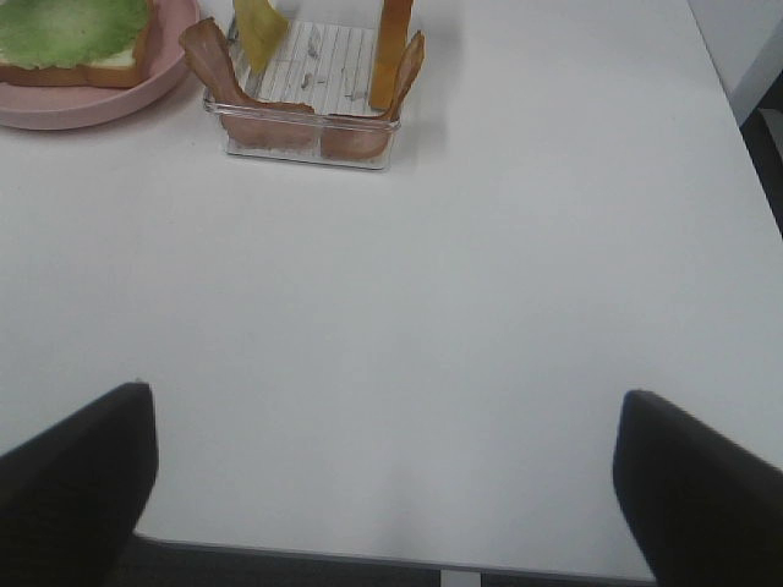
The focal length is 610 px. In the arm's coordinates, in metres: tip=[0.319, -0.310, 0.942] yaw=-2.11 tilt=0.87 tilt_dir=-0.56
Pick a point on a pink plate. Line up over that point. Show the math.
Pink plate: pixel (42, 109)
Going straight down, the gripper lands at: (368, 538)
Gap right in the image ≈ -0.225 m
Gap up in the image ≈ 0.266 m
Image right, in the arm's axes = (cos(yaw), sin(yaw)) = (cos(-2.11), sin(-2.11)) = (-0.513, -0.858)
Image up, in the arm's axes = (-sin(yaw), cos(yaw)) = (0.858, -0.513)
Move = gap right * image right + gap up * image up = -0.225 * (-0.513, -0.858) + 0.266 * (0.858, -0.513) = (0.344, 0.057) m
Goal = tip + move = (0.319, -0.310) + (0.344, 0.057) = (0.663, -0.253) m
Length of the move = sqrt(0.344^2 + 0.057^2) = 0.349 m
Lined up to begin with (within 0.02 m)? 0.349 >= 0.02, so no
